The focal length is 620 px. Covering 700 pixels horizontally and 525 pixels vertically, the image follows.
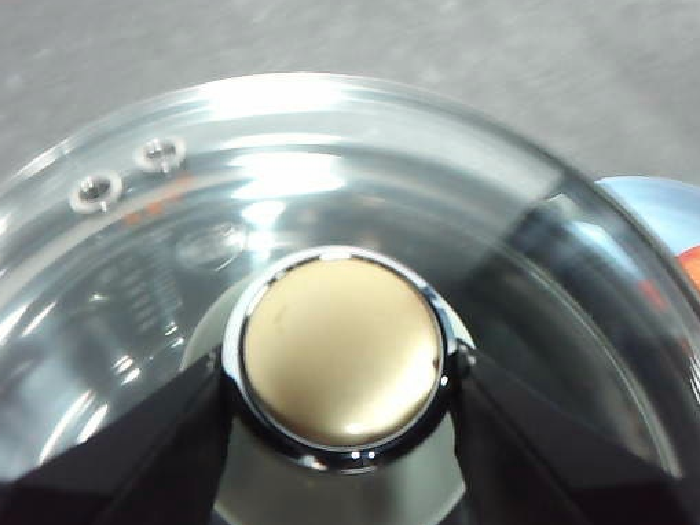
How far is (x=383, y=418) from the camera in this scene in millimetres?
109

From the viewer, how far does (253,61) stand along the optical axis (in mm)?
454

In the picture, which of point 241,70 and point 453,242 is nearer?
point 453,242

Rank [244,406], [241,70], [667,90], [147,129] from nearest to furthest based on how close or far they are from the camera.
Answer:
[244,406], [147,129], [241,70], [667,90]

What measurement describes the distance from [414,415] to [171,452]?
0.04 m

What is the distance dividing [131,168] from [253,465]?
101 mm

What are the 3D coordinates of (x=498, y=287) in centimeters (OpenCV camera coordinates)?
(4.3, 0.7, 18.2)

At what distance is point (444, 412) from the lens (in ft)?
0.39

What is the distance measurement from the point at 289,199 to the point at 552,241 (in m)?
0.08

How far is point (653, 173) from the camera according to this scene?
17.09 inches

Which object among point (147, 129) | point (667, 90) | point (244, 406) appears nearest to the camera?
point (244, 406)

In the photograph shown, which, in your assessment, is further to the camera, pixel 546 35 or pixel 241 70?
pixel 546 35

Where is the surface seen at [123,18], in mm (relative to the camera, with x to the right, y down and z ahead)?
(-171, -184, 463)

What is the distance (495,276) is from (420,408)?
3.19 inches

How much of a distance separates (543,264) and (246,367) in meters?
0.10

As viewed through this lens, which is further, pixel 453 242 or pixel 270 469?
pixel 453 242

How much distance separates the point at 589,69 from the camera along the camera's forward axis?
1.602 feet

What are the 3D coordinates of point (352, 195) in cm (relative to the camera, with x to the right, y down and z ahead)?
(0.1, -2.0, 19.0)

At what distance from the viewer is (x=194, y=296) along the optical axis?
185 mm

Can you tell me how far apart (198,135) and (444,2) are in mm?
399

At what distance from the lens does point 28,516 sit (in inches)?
2.54

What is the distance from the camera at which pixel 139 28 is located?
45.9 cm

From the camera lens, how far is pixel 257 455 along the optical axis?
0.385 feet
